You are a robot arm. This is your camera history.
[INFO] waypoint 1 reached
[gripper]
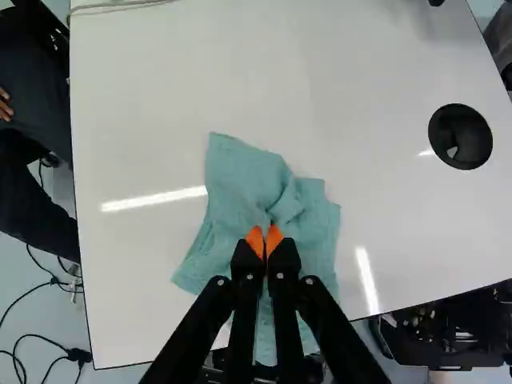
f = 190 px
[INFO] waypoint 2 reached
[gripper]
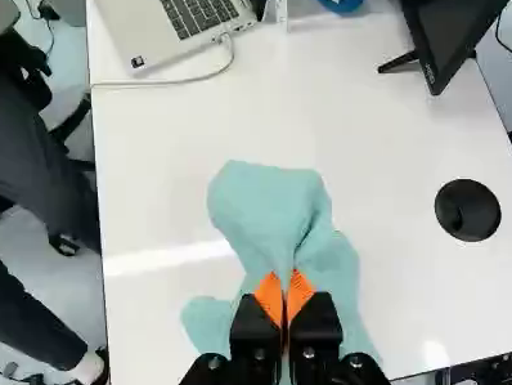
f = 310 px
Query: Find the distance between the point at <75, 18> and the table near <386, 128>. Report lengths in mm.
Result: About 1656 millimetres
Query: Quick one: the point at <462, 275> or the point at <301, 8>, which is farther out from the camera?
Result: The point at <301, 8>
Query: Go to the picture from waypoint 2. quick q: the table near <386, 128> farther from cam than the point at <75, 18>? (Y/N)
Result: N
